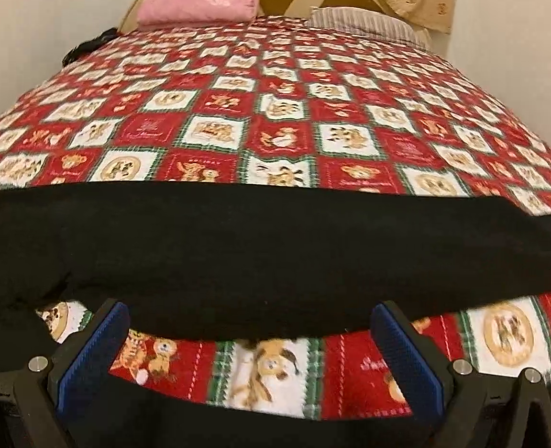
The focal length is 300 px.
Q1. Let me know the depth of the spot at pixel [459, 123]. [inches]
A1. Depth: 18.9in.

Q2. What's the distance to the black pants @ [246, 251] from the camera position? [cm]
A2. It's about 22.0cm away.

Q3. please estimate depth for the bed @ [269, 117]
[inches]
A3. Somewhere near 16.2in.

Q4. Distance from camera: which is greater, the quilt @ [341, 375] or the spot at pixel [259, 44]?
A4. That's the spot at pixel [259, 44].

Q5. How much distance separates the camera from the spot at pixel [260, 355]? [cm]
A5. Somewhere near 17.4cm.

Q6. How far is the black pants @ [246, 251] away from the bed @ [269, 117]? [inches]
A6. Looks like 10.2in.

